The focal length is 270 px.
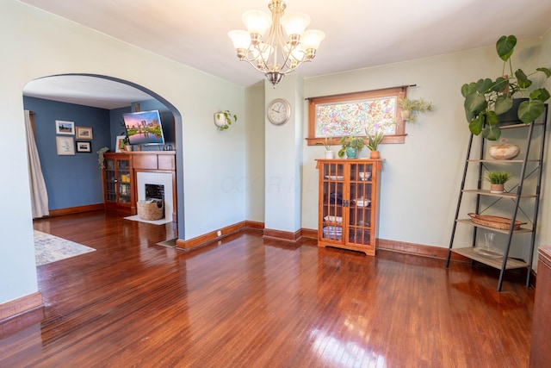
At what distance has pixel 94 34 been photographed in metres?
2.62

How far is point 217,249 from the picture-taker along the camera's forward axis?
12.7 feet

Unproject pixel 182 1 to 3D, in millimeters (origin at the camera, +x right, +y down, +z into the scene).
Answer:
(-753, -1471, 2164)

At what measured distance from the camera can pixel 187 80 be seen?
3688 millimetres

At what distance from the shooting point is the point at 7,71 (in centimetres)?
207

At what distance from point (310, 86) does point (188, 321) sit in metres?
3.57

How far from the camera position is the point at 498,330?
2.02 metres

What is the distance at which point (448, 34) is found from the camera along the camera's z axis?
2.76m

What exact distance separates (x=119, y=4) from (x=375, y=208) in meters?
3.44

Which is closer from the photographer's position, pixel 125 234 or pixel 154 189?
pixel 125 234

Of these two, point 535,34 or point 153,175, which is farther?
point 153,175

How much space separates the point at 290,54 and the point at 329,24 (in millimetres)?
779

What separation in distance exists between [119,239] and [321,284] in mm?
3389

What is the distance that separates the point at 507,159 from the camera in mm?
2771

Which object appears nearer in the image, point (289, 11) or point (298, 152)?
point (289, 11)

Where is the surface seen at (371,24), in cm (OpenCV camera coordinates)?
(91, -151, 254)

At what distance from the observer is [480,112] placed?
2.81m

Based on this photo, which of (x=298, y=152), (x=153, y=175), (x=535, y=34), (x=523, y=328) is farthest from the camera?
(x=153, y=175)

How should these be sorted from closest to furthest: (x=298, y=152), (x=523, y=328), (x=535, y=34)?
(x=523, y=328), (x=535, y=34), (x=298, y=152)

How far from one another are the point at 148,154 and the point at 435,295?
5659 millimetres

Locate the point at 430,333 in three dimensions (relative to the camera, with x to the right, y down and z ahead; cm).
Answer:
(115, 111, 200)

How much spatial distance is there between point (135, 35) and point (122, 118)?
4669 mm

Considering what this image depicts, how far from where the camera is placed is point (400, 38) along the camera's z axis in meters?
2.84
